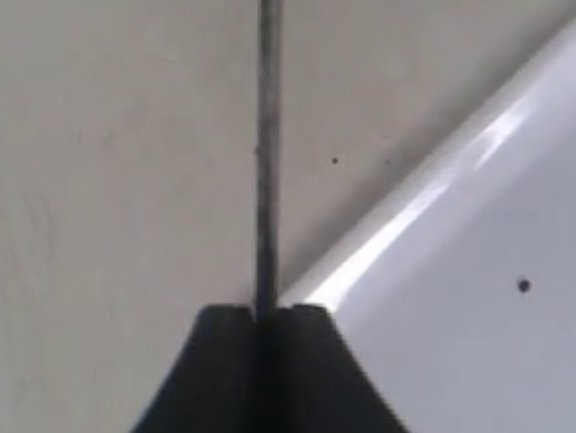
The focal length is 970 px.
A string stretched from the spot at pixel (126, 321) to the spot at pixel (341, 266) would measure 8.7 centimetres.
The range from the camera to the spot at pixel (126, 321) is 31.7 centimetres.
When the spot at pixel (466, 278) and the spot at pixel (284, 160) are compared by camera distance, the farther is the spot at pixel (284, 160).
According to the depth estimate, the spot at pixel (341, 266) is 26.5 centimetres from the camera.
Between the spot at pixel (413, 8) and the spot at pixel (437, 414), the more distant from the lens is the spot at pixel (413, 8).
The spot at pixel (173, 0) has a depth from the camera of 36.7 centimetres.
